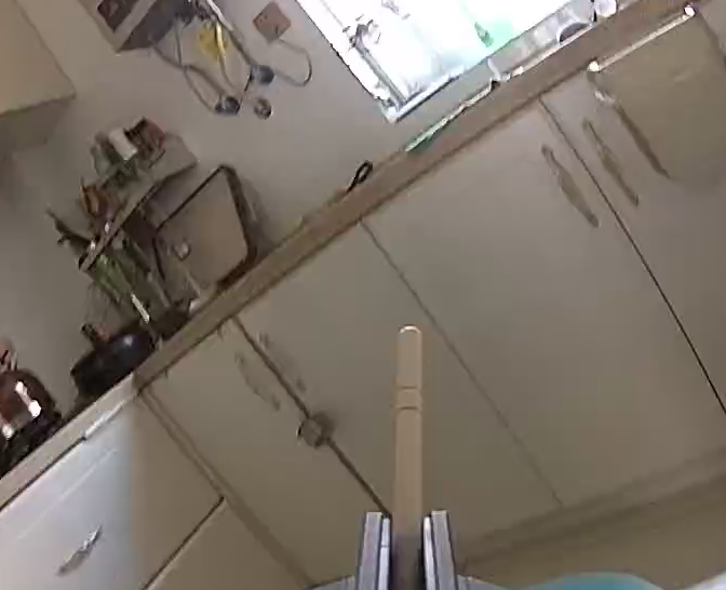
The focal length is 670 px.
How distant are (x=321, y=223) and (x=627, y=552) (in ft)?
2.596

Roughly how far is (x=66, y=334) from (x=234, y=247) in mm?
720

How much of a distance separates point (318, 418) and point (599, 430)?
1.820 feet

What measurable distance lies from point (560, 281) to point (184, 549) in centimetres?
100.2

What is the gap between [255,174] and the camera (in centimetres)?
179.1

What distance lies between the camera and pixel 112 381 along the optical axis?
159.9 centimetres

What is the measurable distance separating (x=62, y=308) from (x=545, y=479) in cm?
163.2

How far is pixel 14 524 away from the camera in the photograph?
1.129 meters

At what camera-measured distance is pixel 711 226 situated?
870 mm

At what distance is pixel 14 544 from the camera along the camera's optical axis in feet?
3.639

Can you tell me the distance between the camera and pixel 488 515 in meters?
1.255

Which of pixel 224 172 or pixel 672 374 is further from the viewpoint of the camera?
pixel 224 172

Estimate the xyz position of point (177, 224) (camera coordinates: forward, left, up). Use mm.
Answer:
(1864, 533, 210)

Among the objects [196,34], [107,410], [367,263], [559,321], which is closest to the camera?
[559,321]

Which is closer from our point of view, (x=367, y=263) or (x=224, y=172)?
(x=367, y=263)

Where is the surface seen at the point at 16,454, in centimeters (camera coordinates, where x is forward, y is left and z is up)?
(142.2, 84.5, -36.0)

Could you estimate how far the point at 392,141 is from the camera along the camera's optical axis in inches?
63.42

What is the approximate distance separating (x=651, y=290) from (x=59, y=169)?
6.139ft

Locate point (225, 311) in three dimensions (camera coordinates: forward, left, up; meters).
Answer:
(1.316, 0.276, -0.030)

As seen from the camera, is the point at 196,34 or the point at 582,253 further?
the point at 196,34

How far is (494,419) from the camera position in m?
1.163

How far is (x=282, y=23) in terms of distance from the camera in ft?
5.233

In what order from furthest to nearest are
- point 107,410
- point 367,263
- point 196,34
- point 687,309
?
point 196,34 > point 107,410 > point 367,263 > point 687,309
